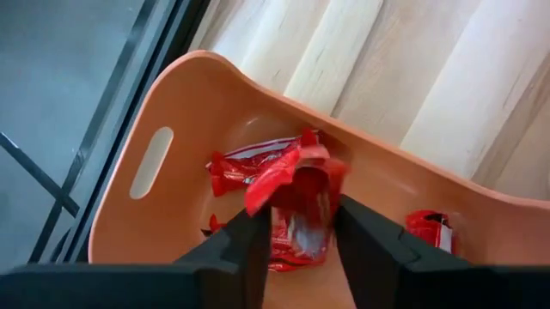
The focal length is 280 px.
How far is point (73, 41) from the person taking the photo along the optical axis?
1.52m

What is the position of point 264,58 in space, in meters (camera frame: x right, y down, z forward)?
(-0.010, -0.074, 0.210)

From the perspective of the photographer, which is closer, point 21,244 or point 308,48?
point 308,48

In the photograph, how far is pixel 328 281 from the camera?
0.18m

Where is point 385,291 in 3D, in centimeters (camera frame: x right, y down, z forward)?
(2.5, 3.2, 6.5)

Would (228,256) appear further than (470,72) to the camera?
No

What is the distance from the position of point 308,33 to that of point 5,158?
2.20m

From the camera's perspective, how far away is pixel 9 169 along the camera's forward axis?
1.64m

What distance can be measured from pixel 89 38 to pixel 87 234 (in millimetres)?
1655

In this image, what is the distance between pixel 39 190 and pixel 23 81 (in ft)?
2.22

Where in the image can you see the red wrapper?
(296, 185)

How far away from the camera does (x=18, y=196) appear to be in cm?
160.0

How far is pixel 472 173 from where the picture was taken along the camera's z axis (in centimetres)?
16.2

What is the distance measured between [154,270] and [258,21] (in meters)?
0.21

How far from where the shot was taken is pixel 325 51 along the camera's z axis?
195 millimetres

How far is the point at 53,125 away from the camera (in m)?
1.54

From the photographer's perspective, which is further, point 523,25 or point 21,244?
point 21,244

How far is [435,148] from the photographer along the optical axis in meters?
0.17
